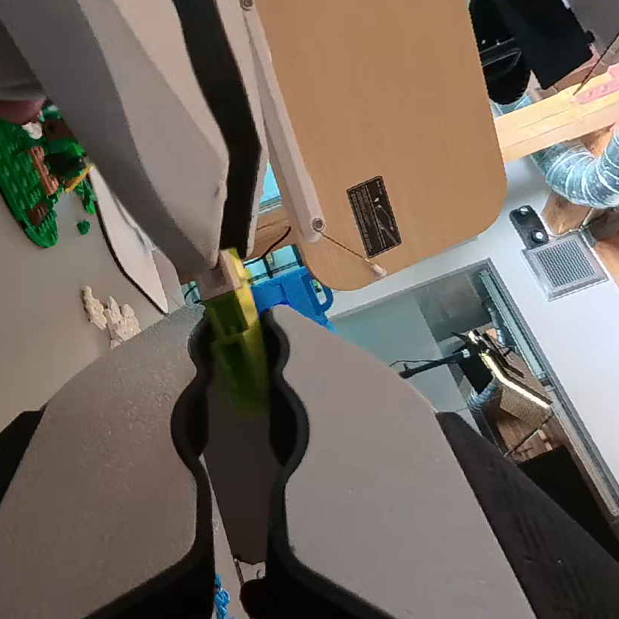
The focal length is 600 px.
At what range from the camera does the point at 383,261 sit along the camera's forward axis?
2.000 ft

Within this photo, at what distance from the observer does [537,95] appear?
3.776m

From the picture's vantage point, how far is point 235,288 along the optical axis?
11.7 centimetres

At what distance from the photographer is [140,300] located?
1.643 ft

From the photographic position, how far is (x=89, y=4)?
8.2cm

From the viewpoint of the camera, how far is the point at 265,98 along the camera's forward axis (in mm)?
526
